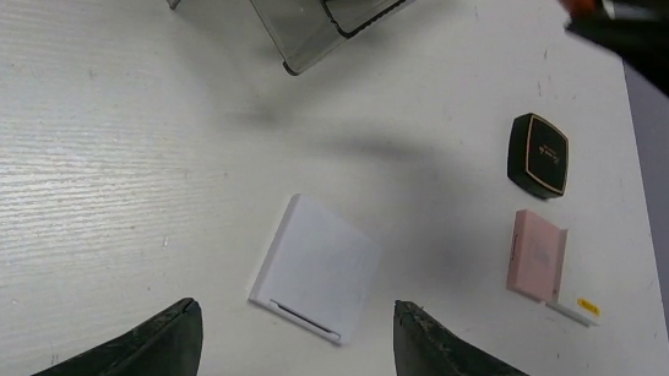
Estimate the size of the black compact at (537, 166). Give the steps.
Physical size ≈ 7.2 cm
Edges: (535, 195), (541, 117)
Size in the image = √((541 - 535)² + (195 - 117)²) = 78 px
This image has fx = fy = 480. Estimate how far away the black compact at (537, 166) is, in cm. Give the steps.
Depth = focal length · physical size / size in the image = 480 · 7.2 / 78 = 44.3 cm
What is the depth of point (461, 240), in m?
0.400
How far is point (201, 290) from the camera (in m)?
0.280
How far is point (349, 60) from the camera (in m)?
0.353
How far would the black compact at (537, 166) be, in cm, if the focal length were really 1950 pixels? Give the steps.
Depth = focal length · physical size / size in the image = 1950 · 7.2 / 78 = 180.0 cm
